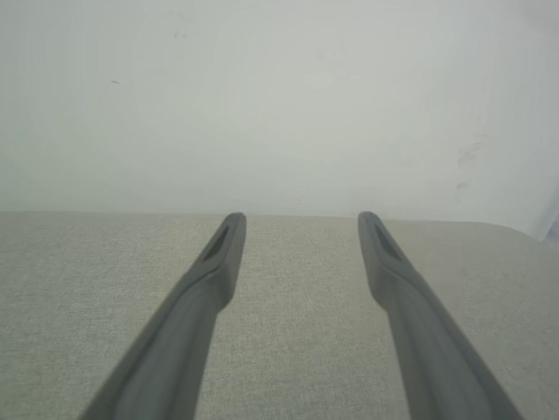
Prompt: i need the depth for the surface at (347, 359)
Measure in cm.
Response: 24.7 cm

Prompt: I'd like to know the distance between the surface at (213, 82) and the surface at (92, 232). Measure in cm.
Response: 32.7 cm

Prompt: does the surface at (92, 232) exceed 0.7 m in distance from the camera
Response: No

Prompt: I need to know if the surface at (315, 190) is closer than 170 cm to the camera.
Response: Yes

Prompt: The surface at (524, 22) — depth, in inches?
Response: 22.5 in

